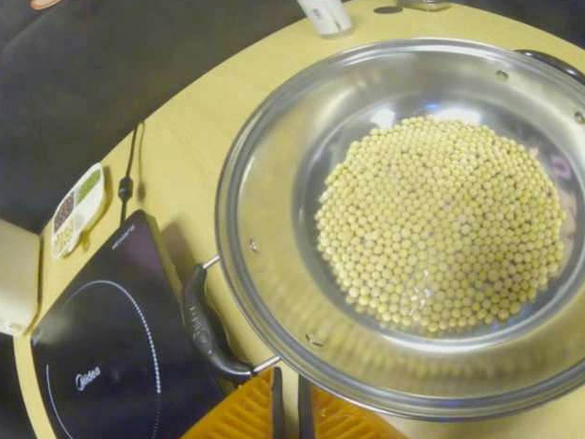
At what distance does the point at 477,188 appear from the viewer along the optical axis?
192 millimetres

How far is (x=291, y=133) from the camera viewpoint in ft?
0.720

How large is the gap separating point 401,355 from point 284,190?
0.151 m

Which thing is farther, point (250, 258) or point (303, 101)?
point (303, 101)

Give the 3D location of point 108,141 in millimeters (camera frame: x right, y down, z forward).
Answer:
(-341, -177, 475)

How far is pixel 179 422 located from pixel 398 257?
0.623ft

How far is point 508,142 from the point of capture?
0.630 feet

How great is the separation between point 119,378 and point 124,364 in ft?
0.046

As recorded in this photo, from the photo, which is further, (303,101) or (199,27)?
(199,27)

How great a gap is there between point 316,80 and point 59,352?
37.0 cm

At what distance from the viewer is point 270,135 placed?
0.679ft

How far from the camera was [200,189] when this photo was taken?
31.8 centimetres

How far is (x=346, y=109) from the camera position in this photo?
0.767 feet

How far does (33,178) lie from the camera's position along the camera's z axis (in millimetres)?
406

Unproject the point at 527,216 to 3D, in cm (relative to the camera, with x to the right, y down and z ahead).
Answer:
(16.4, -0.8, 16.4)

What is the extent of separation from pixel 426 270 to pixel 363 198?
8.0 centimetres

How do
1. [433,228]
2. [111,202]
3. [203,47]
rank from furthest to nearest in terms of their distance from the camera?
[203,47] > [111,202] > [433,228]

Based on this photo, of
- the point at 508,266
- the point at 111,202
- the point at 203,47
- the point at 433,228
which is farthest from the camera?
the point at 203,47

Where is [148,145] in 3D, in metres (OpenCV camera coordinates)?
(-0.226, -0.138, 0.432)

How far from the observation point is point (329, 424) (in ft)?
0.271

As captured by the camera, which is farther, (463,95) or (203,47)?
(203,47)

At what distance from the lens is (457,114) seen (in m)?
0.217

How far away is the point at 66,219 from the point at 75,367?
32.9cm
